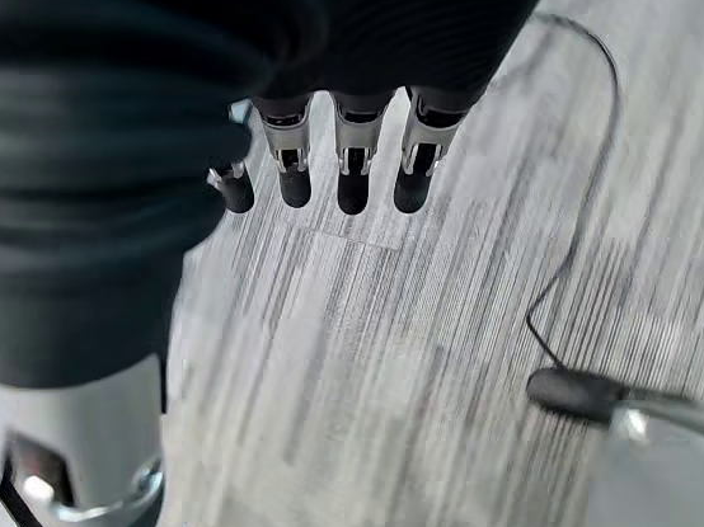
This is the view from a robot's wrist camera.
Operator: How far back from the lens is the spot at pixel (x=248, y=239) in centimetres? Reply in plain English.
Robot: The spot at pixel (x=248, y=239) is at a depth of 88.0 centimetres.
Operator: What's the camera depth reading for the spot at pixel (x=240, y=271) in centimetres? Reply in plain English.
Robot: The depth at the spot at pixel (x=240, y=271) is 87.4 centimetres.
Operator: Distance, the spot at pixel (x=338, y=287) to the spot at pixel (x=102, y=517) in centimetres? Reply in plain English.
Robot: The distance separating the spot at pixel (x=338, y=287) and the spot at pixel (x=102, y=517) is roughly 67.8 centimetres.
